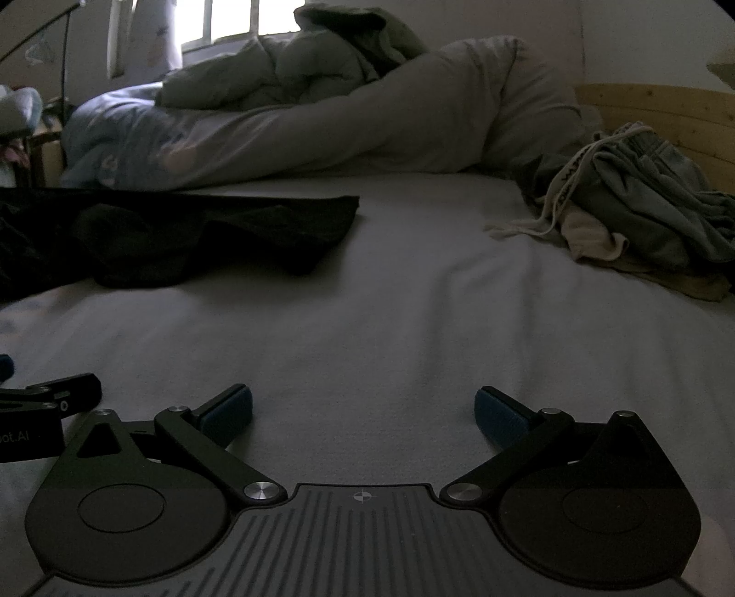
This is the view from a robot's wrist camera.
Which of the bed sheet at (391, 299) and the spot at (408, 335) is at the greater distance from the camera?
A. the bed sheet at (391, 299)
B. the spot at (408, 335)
A
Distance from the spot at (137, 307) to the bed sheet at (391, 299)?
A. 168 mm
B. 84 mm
A
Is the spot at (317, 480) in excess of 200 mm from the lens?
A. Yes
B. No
B
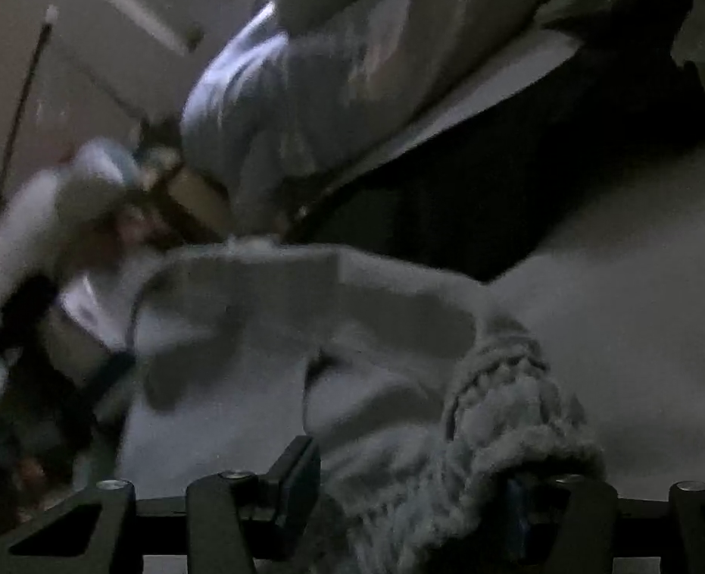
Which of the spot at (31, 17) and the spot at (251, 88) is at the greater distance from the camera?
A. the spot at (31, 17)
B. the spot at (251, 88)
A
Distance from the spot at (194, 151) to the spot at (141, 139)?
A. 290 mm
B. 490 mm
B
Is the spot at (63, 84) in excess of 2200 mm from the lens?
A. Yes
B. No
B
